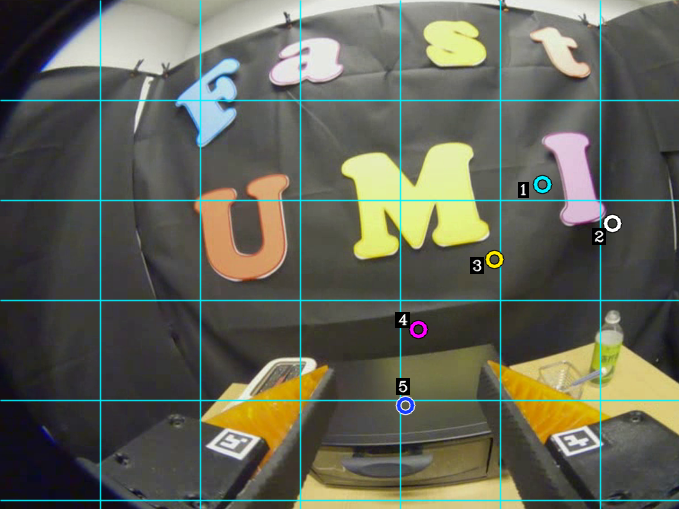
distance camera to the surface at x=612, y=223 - 22.0 inches
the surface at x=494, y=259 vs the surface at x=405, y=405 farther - The surface at x=494, y=259
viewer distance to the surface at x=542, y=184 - 24.1 inches
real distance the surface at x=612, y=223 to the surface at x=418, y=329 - 27.4 inches
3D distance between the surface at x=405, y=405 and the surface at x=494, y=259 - 19.6 inches
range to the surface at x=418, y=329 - 27.5 inches
